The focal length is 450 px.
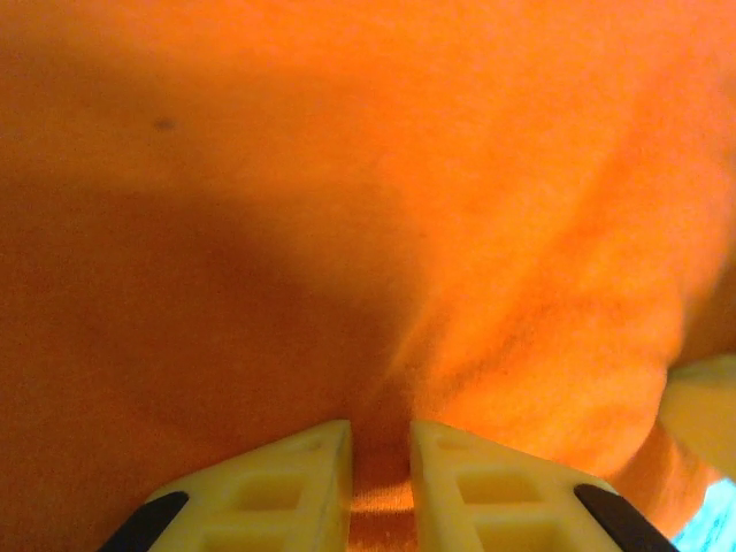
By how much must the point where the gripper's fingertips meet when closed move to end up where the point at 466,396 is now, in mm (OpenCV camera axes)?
(19, -8, 6)

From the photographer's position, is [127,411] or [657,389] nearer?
[127,411]

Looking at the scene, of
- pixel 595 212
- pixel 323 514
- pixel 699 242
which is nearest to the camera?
pixel 323 514

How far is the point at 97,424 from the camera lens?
0.217 ft

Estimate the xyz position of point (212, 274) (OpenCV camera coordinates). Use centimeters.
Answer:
(-2.6, 0.0, 7.3)

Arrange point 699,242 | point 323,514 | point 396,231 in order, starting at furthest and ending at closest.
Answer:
point 699,242 → point 396,231 → point 323,514

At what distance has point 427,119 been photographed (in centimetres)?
9.1

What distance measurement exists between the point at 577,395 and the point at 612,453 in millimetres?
26

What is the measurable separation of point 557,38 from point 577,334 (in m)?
0.074

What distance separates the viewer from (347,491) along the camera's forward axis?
0.083 meters

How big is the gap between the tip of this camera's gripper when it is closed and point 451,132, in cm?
6.7

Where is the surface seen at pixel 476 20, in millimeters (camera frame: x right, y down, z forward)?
(21, -53, 91)

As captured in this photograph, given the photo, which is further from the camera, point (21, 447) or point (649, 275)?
point (649, 275)

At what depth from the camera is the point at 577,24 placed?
0.108 metres

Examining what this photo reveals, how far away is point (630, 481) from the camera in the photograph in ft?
0.455

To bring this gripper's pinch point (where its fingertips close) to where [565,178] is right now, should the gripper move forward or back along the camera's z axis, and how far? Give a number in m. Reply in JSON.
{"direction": "forward", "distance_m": 0.022}

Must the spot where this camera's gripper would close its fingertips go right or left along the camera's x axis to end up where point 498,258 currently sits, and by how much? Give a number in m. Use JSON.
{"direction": "right", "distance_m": 0.028}

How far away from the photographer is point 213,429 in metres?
0.075

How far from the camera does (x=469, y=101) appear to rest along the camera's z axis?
0.313ft

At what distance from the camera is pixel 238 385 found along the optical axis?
0.251 ft

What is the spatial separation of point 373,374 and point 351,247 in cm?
2.5

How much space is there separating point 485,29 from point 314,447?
0.089 m

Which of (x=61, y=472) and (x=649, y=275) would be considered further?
(x=649, y=275)

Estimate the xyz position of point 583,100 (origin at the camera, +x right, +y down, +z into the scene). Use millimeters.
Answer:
(55, -46, 116)

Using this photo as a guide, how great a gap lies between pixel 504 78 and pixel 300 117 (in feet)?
0.165

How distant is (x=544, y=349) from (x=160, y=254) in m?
0.090

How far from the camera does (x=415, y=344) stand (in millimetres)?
92
